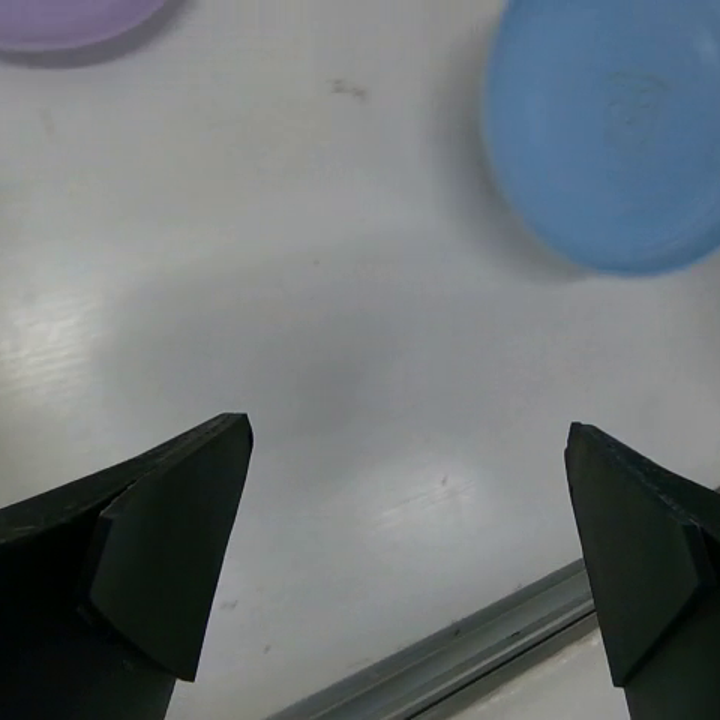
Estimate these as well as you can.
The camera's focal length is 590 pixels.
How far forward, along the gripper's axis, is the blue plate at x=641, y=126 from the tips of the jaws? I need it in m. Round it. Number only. 0.25
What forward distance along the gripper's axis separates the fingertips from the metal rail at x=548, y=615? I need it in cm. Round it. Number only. 7
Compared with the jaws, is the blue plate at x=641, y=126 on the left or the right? right
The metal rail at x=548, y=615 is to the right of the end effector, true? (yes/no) Yes.
